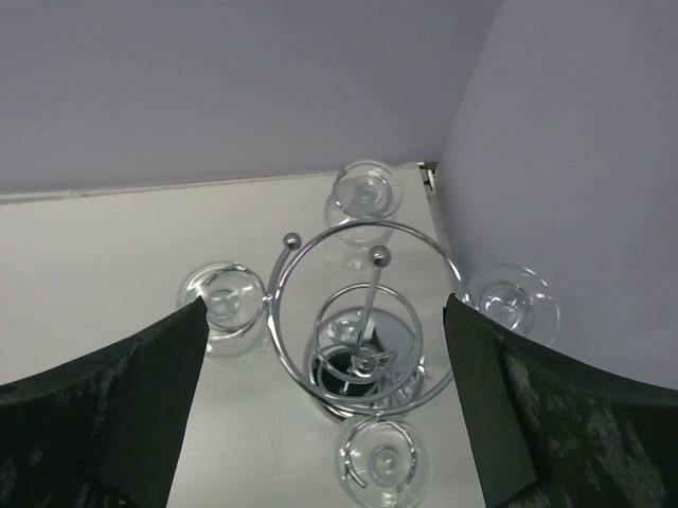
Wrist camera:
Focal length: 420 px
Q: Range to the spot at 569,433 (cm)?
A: About 6.7 cm from the camera.
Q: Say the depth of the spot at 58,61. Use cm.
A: The spot at 58,61 sits about 41.5 cm away.
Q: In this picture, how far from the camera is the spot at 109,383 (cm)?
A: Roughly 8.6 cm.
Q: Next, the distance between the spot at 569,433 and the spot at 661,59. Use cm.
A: I'd say 28.0 cm.
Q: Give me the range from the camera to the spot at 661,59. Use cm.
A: Depth: 24.8 cm.
